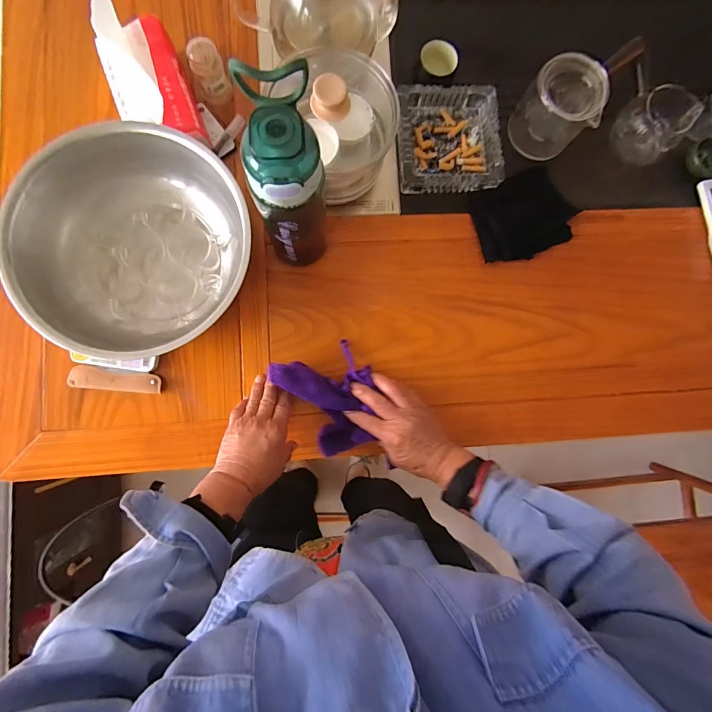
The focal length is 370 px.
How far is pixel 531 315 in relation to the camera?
552 mm

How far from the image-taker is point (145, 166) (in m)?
0.503

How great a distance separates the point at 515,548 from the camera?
394 mm

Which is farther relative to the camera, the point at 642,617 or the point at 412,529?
the point at 412,529

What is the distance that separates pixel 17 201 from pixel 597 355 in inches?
31.05

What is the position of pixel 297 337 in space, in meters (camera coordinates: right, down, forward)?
(-0.083, -0.026, 0.529)

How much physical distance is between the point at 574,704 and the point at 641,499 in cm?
144.5

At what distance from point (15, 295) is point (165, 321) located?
6.16 inches

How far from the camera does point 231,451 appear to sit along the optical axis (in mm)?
433

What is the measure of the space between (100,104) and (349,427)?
23.70 inches

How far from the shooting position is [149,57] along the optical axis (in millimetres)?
484

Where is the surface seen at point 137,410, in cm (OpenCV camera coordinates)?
(-29.5, 7.4, 50.4)

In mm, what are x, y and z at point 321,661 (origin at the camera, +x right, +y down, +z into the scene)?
(-19, 170, 207)

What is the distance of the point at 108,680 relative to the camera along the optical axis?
25.4 cm

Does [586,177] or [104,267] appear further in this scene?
[586,177]

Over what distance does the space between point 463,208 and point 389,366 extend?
268mm

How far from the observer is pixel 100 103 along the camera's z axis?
1.823 ft

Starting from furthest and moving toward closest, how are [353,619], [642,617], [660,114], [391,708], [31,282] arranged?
[660,114]
[31,282]
[642,617]
[353,619]
[391,708]

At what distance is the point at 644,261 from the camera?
61.1cm

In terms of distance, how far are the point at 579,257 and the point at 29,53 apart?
874 mm

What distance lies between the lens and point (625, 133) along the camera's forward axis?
594mm

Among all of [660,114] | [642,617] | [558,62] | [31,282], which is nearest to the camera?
[642,617]

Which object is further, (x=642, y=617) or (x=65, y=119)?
(x=65, y=119)
